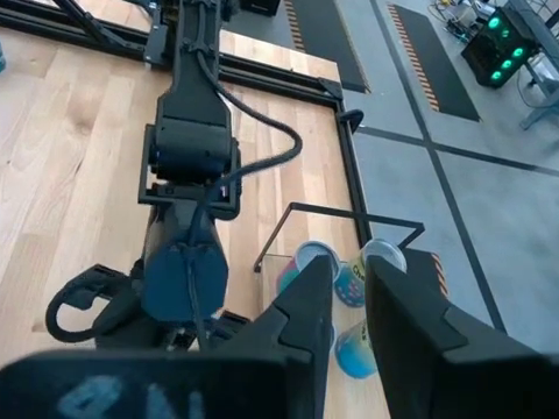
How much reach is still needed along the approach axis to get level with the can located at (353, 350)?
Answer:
About 11.6 inches along the axis.
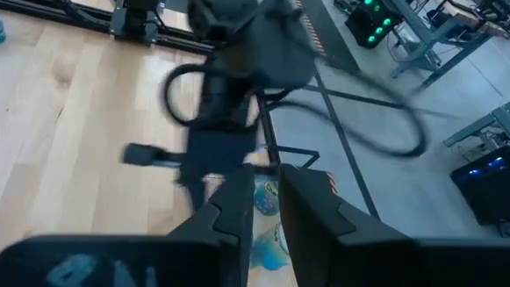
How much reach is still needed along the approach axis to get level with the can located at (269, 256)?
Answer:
About 11.1 inches along the axis.
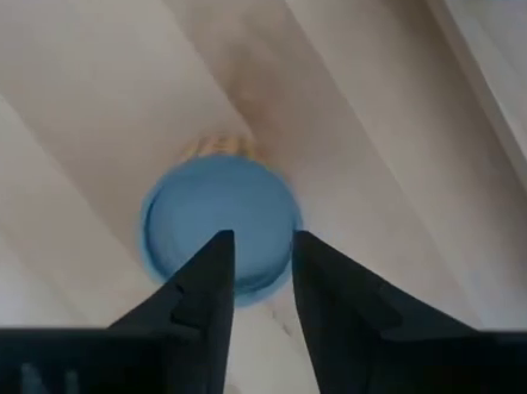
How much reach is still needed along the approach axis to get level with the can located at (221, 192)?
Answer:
About 1.8 inches along the axis.
